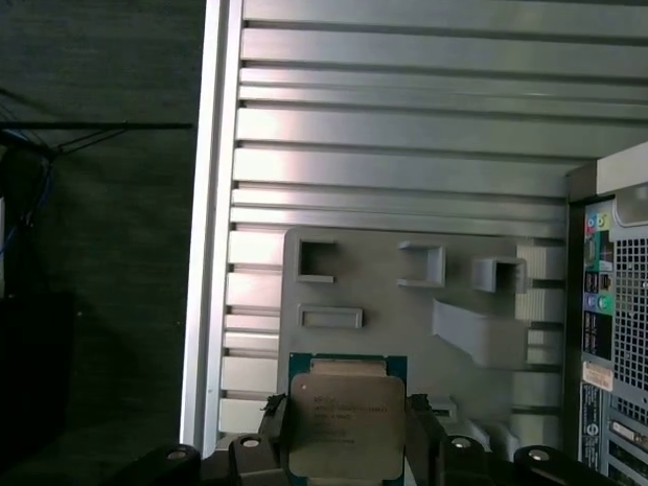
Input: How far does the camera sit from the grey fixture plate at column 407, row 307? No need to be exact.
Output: 39 cm.
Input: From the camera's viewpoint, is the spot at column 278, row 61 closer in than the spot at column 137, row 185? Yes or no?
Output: Yes.
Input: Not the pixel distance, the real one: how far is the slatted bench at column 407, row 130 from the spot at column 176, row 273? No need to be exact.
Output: 99 cm.
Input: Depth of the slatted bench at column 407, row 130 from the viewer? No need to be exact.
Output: 40 cm.
